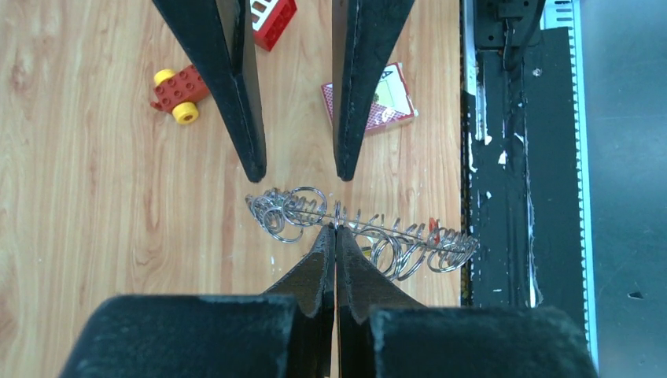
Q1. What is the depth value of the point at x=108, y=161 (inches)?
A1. The estimated depth of the point at x=108, y=161 from the camera is 16.3 in.

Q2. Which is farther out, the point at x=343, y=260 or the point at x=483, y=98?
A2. Between the point at x=483, y=98 and the point at x=343, y=260, the one that lies farther from the camera is the point at x=483, y=98.

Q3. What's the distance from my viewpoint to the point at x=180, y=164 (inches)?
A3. From the lens, the point at x=180, y=164 is about 16.0 in away.

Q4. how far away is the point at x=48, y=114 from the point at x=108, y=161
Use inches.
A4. Going straight from the point at x=108, y=161 to the point at x=48, y=114 covers 4.1 in.

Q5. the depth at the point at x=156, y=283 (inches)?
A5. Along the camera's viewing axis, the point at x=156, y=283 is 15.7 in out.

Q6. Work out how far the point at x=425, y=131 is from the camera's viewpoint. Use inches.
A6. The point at x=425, y=131 appears at a camera distance of 15.3 in.

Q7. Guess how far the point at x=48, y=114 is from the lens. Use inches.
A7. The point at x=48, y=114 appears at a camera distance of 16.7 in.

